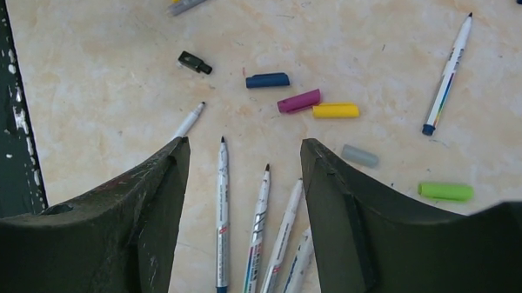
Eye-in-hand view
- Give the straight-line distance between the blue cap near <267, 79> and the tool tip.
A) 11cm
B) 4cm
C) 7cm
D) 18cm
- D)
- Tell me the distance between the camera and the pen near <447, 79>.
A) 122cm
B) 32cm
C) 240cm
D) 62cm
- B)
- Measure the sideways offset of the pen near <447, 79> from the jaws.
A) left by 18cm
B) right by 18cm
- B)
- How far off is the yellow cap near <337, 109> from the hand's fingertips?
A) 38cm
B) 18cm
- B)
